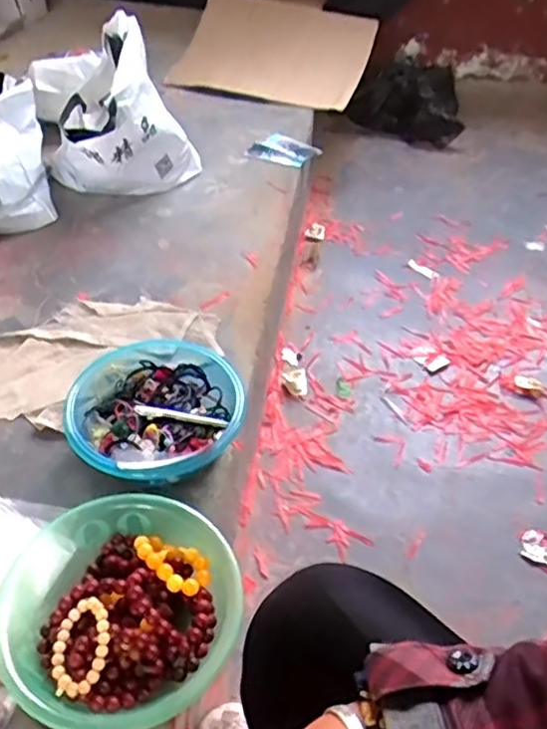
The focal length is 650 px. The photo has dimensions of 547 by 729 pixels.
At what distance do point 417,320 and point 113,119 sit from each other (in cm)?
72.3

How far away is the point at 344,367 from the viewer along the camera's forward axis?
125.1 centimetres

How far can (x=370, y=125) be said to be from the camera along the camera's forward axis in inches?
88.04

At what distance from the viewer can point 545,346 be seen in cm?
133.0

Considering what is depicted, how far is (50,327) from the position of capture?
1.025 metres

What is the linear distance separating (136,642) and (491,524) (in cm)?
60.7

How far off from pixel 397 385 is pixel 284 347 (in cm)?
23.6

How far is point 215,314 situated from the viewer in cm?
106.7

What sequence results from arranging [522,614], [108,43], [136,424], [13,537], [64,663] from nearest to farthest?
[64,663] < [13,537] < [136,424] < [522,614] < [108,43]

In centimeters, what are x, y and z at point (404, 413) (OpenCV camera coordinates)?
(23.7, 8.9, 117.5)

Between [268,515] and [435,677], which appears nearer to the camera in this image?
[435,677]

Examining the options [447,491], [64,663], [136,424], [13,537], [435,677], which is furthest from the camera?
[447,491]

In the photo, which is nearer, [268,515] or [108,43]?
[268,515]

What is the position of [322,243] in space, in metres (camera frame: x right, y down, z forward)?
(0.119, -0.294, 1.567)

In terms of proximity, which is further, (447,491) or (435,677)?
(447,491)

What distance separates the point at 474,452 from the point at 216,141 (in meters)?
0.919

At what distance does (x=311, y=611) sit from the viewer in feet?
1.443

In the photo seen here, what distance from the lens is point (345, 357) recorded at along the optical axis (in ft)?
4.184

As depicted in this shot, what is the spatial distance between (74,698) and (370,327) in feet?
3.007

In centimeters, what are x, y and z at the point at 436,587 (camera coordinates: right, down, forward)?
(24.2, 33.0, 96.4)

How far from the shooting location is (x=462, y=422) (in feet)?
3.817

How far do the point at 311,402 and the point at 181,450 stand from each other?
0.405 m

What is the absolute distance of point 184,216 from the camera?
130.1 centimetres
